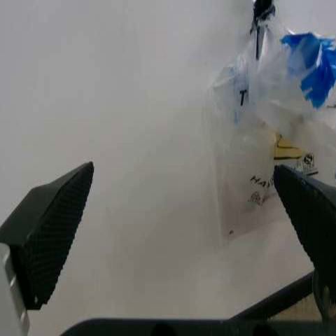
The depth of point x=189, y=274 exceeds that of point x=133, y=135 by 3.7 inches.
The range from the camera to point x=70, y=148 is 17.7 inches.
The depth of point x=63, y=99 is 17.0 inches.
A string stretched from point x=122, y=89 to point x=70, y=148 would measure 5.4 inches.
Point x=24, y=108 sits 16.5 inches from the camera.
